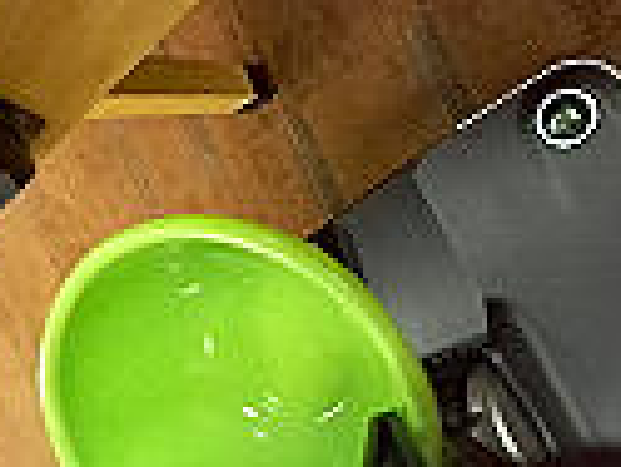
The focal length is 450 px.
Please identify which of the spot at (111, 151) and the spot at (255, 404) is nearest the camera.
A. the spot at (255, 404)
B. the spot at (111, 151)
A

Please determine how far apart the green bowl at (226, 360) and the spot at (111, 151) are.
A. 3290mm
B. 1358mm
C. 2113mm
B

Depth reading at the spot at (196, 389)?
A. 117mm
B. 377mm
C. 255mm
D. 172mm
D

What's the distance to the green bowl at (226, 360) from the camera position?
A. 346mm
B. 1360mm
C. 174mm
D. 686mm
C

